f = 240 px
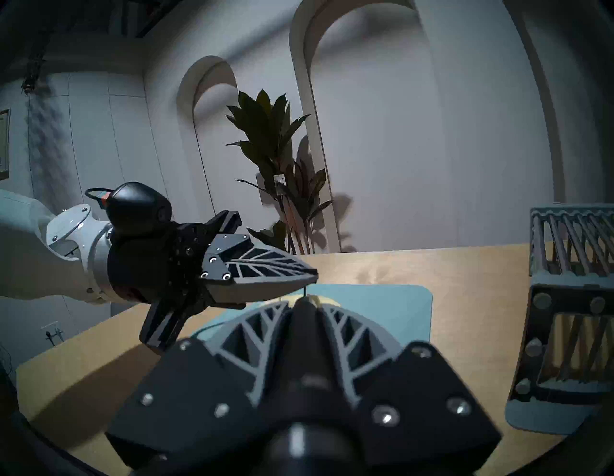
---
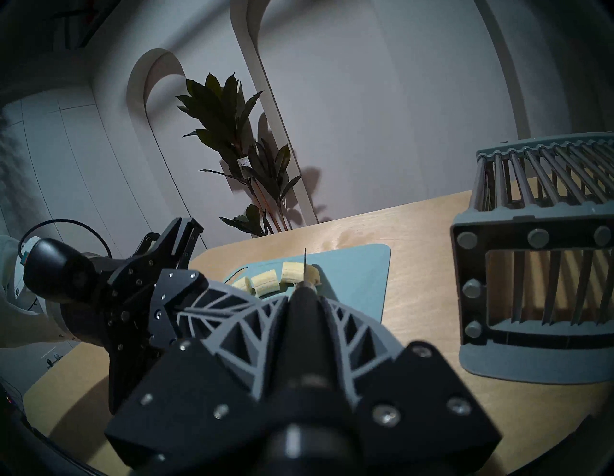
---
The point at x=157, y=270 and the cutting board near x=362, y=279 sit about 0.20 m from each other.
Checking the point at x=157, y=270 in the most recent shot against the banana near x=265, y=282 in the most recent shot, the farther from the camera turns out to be the banana near x=265, y=282 in the most recent shot.
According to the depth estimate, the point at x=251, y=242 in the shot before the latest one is 0.20 m from the camera.
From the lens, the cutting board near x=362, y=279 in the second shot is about 0.26 m away.
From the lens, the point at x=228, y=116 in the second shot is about 1.28 m away.
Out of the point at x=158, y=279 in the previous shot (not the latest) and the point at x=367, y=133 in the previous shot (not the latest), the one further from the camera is the point at x=367, y=133 in the previous shot (not the latest).
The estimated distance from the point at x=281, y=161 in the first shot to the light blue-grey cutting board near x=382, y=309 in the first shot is 1.41 m.
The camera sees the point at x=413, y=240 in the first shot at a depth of 1.52 m.
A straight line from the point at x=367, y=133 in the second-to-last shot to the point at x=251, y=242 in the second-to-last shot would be 1.53 m long.
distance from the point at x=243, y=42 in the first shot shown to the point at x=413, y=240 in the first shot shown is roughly 1.86 m
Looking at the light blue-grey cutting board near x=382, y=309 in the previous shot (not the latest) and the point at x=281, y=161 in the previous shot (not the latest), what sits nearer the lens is the light blue-grey cutting board near x=382, y=309 in the previous shot (not the latest).
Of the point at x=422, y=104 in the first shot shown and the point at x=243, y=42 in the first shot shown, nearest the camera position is the point at x=422, y=104 in the first shot shown.
